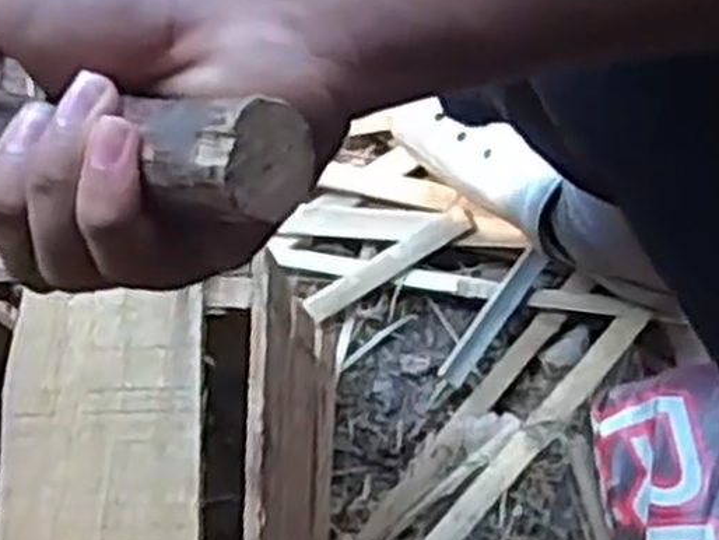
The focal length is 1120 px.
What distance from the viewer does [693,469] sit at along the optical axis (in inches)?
23.95

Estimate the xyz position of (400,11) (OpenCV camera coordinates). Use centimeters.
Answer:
(0.9, -5.9, 25.5)

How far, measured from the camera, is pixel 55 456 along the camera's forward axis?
505mm

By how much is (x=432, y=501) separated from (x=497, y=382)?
10.1 cm

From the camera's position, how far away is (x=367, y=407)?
2.808 ft

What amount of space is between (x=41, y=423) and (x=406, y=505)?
1.260 feet

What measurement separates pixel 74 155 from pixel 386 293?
24.61 inches

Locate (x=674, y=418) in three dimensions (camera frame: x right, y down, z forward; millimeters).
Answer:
(172, 81, 620)

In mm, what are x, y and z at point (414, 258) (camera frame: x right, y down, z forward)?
(42, -10, 861)

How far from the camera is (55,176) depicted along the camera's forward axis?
0.820ft

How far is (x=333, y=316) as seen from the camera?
2.837 feet

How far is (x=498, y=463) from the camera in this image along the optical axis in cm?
78.1

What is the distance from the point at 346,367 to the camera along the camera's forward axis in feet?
2.840

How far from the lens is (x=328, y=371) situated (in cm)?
78.5

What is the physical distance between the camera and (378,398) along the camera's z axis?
85.8 centimetres
